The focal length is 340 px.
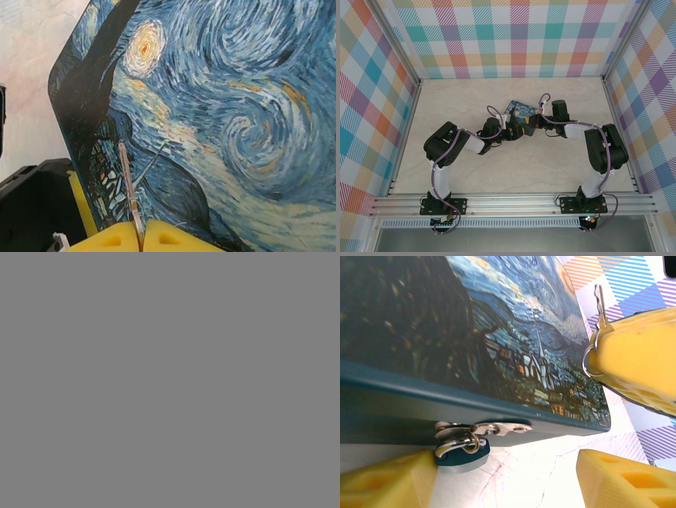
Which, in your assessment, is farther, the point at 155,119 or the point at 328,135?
the point at 155,119

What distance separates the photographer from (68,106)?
0.16m

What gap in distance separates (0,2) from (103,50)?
0.53m

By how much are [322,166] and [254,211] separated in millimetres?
19

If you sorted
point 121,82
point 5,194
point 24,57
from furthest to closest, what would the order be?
point 24,57 > point 5,194 > point 121,82

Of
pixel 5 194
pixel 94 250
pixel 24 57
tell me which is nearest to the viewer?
pixel 94 250

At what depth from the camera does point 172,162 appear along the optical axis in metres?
0.11

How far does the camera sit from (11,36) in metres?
0.48

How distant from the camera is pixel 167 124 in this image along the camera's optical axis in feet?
0.38

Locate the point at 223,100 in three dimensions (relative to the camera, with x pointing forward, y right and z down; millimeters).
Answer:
(100, 16, -7)

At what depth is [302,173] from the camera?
0.265 feet

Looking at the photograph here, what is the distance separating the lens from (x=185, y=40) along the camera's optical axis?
115 millimetres

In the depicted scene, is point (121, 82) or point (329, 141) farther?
point (121, 82)

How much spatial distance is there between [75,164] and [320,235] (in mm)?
103

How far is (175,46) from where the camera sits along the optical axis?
0.388 feet

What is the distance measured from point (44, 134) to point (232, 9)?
277mm

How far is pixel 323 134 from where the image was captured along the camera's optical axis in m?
0.08

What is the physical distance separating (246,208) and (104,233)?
0.117 ft

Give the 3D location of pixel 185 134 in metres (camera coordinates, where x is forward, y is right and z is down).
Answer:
(0.108, 0.005, 0.002)

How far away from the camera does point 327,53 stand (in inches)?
3.23

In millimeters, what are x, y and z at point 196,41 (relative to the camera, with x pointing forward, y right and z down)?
(112, 9, -28)

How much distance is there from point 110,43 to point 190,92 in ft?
0.19

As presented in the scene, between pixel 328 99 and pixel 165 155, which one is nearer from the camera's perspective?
pixel 328 99
